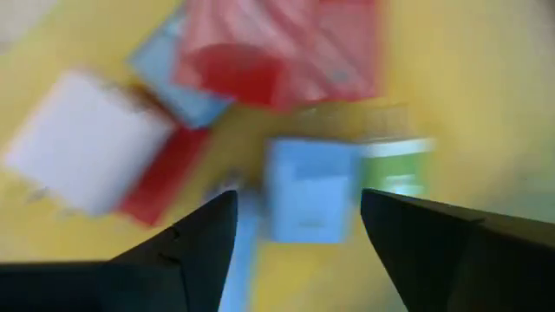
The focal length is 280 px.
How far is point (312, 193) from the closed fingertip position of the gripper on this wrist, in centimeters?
3.5

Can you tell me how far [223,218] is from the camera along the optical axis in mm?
84

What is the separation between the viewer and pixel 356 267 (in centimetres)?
18.7

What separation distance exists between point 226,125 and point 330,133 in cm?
6.1

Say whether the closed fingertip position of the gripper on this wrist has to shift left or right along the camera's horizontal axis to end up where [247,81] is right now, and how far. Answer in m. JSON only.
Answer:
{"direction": "left", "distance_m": 0.021}

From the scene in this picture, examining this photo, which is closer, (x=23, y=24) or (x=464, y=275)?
(x=464, y=275)

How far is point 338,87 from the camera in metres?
0.132

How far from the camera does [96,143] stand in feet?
0.339

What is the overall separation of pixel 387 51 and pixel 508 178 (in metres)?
0.121

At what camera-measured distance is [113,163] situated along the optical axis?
0.343 ft

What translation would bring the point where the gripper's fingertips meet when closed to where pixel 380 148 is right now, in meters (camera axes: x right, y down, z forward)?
(0.042, -0.022, 0.031)

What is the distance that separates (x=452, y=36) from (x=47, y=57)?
222 mm

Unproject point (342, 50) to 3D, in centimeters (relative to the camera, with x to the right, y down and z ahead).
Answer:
(3.0, -4.7, 12.8)

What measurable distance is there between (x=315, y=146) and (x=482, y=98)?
119 mm

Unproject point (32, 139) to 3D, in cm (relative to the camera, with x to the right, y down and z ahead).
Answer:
(-8.7, -0.5, 9.9)

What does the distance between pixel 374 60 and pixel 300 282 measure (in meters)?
0.142

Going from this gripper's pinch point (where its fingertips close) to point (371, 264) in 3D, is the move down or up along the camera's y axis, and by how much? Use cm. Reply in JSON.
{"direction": "down", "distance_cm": 5.5}

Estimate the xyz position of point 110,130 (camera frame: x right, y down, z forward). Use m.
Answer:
(-0.061, -0.009, 0.103)

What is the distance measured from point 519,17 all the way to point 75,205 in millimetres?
248

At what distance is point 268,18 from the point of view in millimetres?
98

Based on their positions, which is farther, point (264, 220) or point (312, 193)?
point (264, 220)

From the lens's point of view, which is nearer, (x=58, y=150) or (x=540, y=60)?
(x=58, y=150)

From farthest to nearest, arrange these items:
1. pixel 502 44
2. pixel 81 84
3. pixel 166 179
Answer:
pixel 502 44 → pixel 166 179 → pixel 81 84

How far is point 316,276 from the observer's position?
0.186m

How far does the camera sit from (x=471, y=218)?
66 mm

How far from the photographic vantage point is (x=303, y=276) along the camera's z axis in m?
0.185

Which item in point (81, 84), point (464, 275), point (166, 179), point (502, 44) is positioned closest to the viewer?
point (464, 275)
